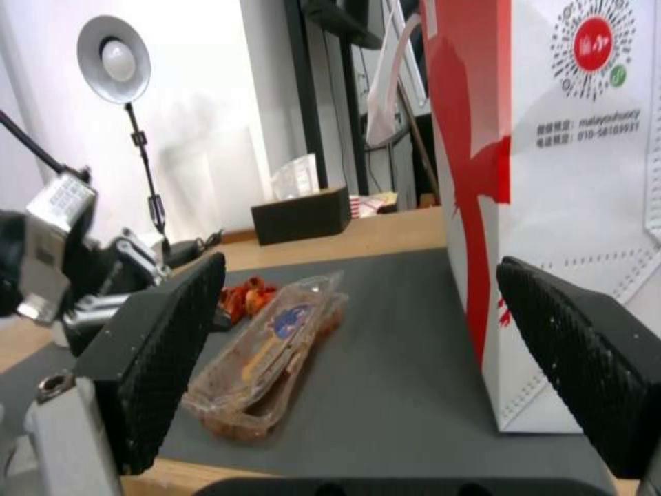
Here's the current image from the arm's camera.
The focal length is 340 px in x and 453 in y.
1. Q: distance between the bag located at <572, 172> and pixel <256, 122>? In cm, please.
81.9 cm
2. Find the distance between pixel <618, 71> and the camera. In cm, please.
19.0 cm
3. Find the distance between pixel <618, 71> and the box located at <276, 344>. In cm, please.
33.3 cm
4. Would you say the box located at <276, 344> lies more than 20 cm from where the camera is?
yes
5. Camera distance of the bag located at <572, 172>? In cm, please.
20.2 cm
